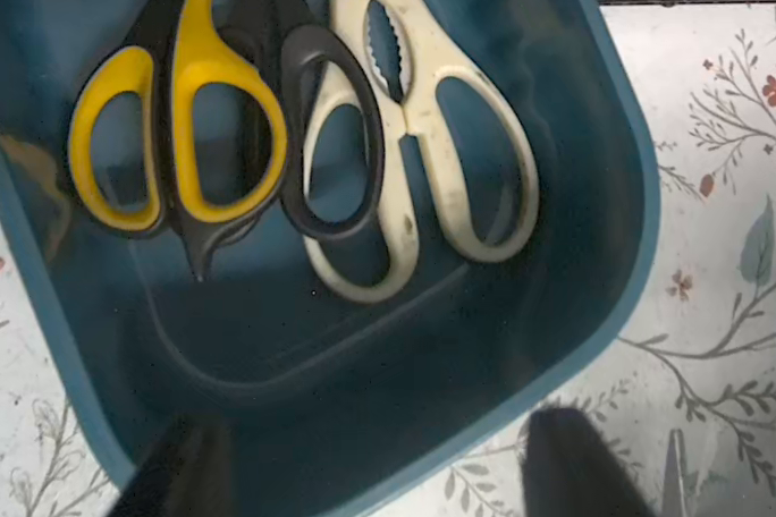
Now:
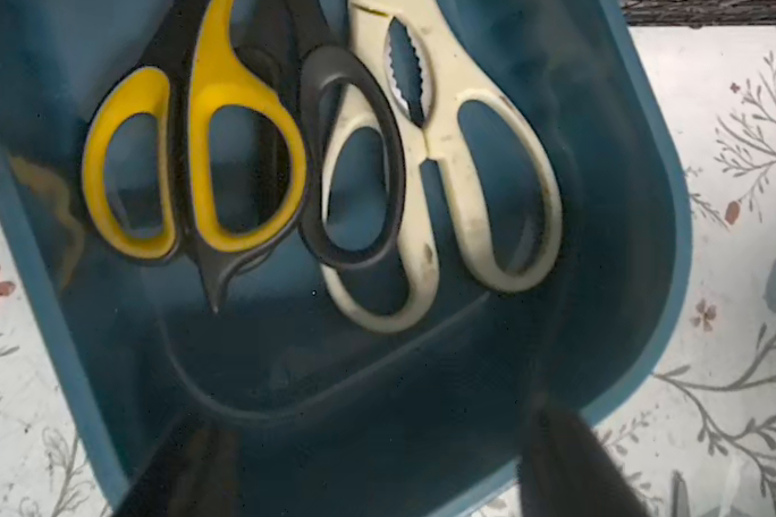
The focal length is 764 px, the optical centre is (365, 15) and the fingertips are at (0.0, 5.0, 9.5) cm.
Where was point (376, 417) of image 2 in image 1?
[357, 385]
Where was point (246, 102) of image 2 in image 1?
[228, 79]
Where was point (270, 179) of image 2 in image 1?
[252, 154]
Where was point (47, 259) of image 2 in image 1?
[37, 234]
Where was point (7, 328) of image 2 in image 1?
out of view
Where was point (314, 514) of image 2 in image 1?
[297, 472]
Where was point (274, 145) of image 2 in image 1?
[256, 120]
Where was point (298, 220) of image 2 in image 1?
[280, 193]
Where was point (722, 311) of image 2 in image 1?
[697, 281]
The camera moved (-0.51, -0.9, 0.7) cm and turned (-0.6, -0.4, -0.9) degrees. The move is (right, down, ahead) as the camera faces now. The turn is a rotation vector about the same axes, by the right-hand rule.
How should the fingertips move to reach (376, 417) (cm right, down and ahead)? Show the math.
Match in image 1: (357, 385)
Lens distortion: small
Without the rotation = (357, 385) rotated by (0.6, 0.4, 0.9) degrees = (357, 375)
Disparity in y = 375 − 417 = -42 px
Pixels from centre = 375 − 15 = 360 px
Depth = (focal length × move down − pixels from centre × move ahead) / disparity = (764 × (-0.9) − 360 × 0.7) / (-42) = (-687.6 − 252) / (-42) = -939.6 / (-42) = 22.4 cm
Right of the camera ≈ 0.3 cm
Down from the camera ≈ 11.1 cm
Offset = (right, down, depth) − fingertips = (0.3, 11.1, 22.4) − (0.0, 5.0, 9.5) = (0.3, 6.1, 12.9) cm
Is that point where the fingertips would close? no
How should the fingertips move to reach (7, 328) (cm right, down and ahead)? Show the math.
Match in image 1: out of view, so can't triangulate
Depth ≈ 22.4 cm
Right of the camera ≈ -10.5 cm
Down from the camera ≈ 8.6 cm
Offset = (right, down, depth) − fingertips = (-10.5, 8.6, 22.4) − (0.0, 5.0, 9.5) = (-10.5, 3.6, 12.9) cm
Is that point where the fingertips would close? no
